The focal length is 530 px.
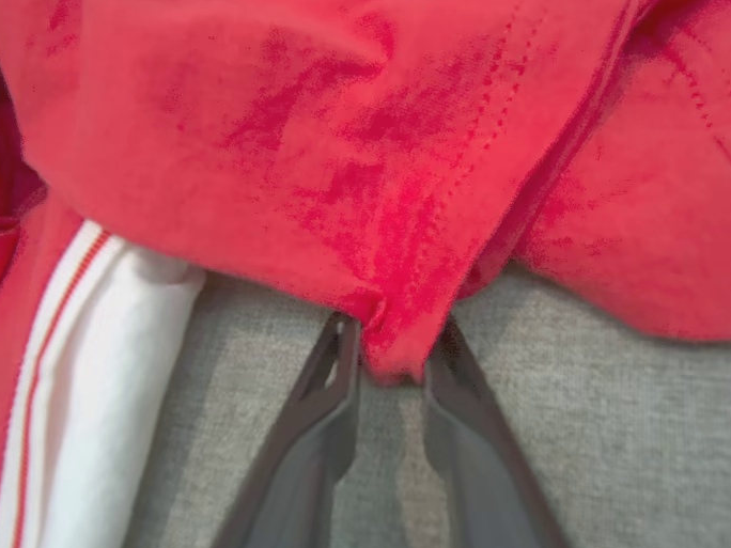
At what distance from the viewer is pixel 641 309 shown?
9.1cm

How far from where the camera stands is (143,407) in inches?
4.07

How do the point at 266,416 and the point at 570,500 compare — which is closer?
the point at 570,500

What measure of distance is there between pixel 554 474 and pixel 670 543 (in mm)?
18

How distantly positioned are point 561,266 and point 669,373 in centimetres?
2.6

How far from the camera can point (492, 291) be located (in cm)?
10.5

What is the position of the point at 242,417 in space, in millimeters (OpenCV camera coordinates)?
(-26, 31, 112)

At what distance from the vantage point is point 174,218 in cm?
10.1

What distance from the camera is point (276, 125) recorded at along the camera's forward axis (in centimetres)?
10.4

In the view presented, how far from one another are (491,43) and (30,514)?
4.76 inches

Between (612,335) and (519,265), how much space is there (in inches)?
0.86

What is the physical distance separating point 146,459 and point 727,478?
0.109 meters

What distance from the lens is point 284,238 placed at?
102 mm

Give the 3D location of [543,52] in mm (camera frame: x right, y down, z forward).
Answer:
(33, -40, 95)

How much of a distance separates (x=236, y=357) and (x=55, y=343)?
0.120 feet

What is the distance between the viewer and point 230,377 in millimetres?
118

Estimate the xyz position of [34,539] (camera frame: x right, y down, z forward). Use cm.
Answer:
(-5.9, 4.8, 9.3)

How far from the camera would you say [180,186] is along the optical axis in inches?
3.99

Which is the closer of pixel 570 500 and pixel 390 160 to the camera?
pixel 570 500

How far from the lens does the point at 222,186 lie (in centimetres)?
10.2
